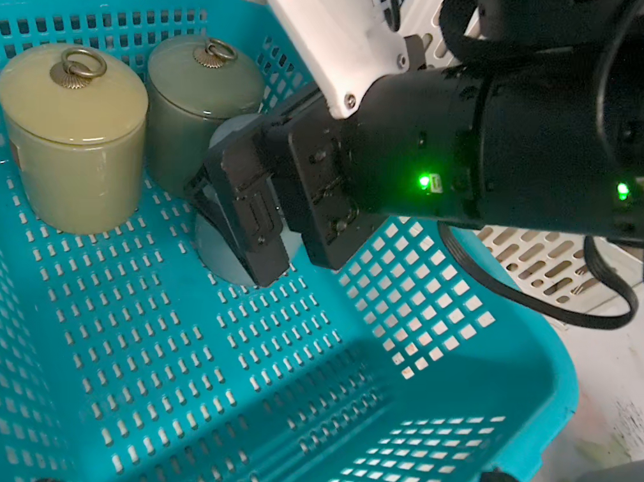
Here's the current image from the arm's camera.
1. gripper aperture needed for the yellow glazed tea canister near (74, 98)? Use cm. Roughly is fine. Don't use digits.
eight centimetres
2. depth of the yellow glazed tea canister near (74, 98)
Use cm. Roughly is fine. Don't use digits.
twenty-four centimetres
